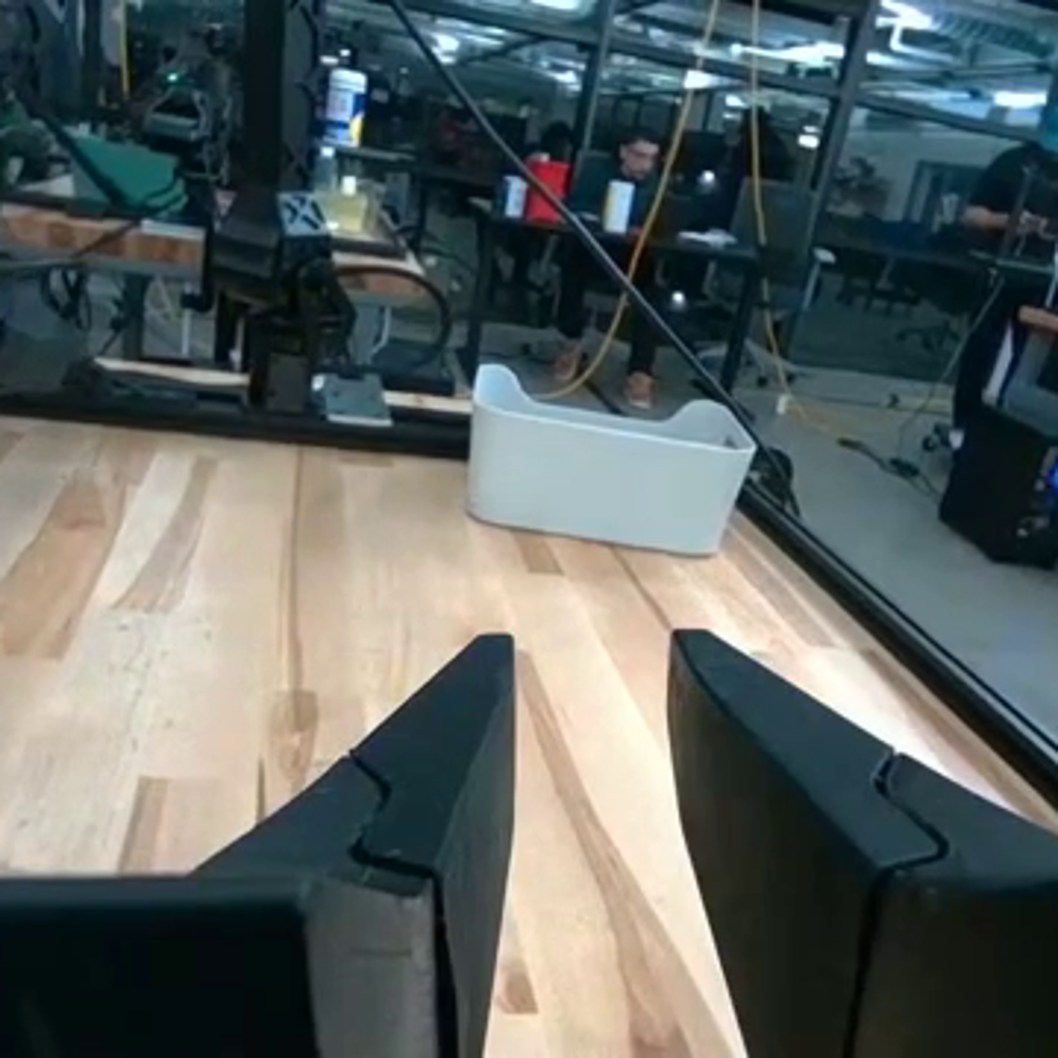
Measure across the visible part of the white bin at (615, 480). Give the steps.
Real size ≈ 18.3 cm
Opposite edges: (471, 441), (741, 485)
Apparent size = √((741 - 471)² + (485 - 441)²) = 274 px
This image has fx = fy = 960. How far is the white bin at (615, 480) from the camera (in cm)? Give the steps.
Depth = focal length · real size / apparent size = 960 · 18.3 / 274 = 64.1 cm
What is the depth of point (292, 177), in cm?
66.9
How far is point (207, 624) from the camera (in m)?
0.471
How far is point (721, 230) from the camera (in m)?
4.507
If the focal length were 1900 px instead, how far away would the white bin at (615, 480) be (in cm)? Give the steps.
Depth = focal length · real size / apparent size = 1900 · 18.3 / 274 = 126.9 cm
